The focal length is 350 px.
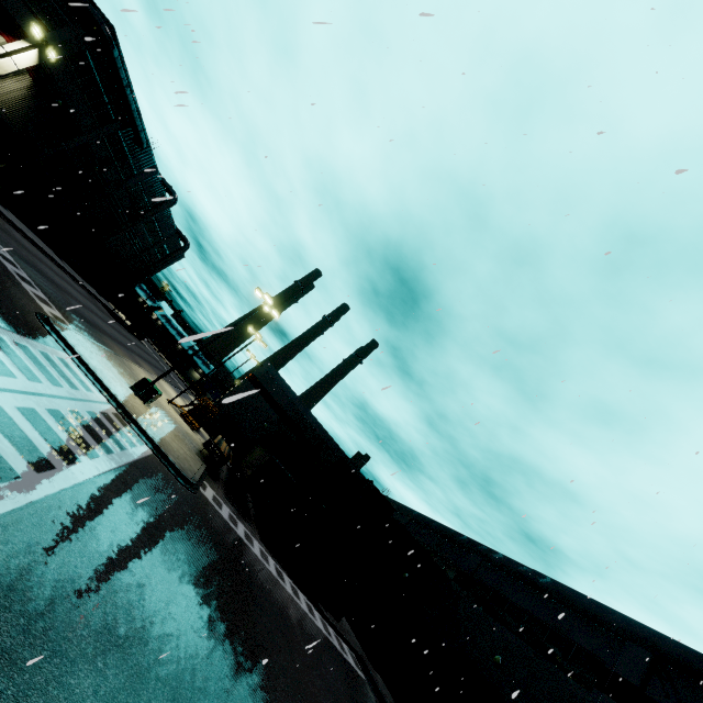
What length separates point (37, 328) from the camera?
579 inches

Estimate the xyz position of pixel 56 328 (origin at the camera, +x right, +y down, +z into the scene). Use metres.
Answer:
(-13.50, -1.03, 16.09)

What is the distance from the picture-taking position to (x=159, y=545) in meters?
9.73

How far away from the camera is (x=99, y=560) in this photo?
693cm

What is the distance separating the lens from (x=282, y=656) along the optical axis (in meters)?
11.6

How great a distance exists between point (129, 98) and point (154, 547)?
125 feet

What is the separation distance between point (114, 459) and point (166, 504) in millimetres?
2498

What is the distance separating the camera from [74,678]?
465 cm

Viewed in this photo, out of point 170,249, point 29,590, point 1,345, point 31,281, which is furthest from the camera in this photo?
point 170,249

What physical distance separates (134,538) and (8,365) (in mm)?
6051

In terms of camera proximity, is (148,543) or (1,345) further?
(1,345)

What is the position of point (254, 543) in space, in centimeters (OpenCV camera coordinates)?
(-573, 1131, 2073)

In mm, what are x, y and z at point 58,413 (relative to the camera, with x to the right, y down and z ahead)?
(-8608, 1825, 10336)

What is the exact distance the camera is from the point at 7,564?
16.6 feet

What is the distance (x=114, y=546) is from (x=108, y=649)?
8.88ft

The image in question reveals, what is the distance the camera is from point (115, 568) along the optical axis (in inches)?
284

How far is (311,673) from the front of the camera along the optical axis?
12734mm

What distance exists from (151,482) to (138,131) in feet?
121

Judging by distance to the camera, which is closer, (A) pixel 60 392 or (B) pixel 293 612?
(A) pixel 60 392

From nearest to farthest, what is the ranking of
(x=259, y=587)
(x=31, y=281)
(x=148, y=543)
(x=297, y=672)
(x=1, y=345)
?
(x=148, y=543), (x=1, y=345), (x=297, y=672), (x=259, y=587), (x=31, y=281)

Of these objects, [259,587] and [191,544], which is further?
[259,587]

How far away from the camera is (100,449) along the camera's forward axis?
1105 centimetres

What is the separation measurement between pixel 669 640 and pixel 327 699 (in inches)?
570
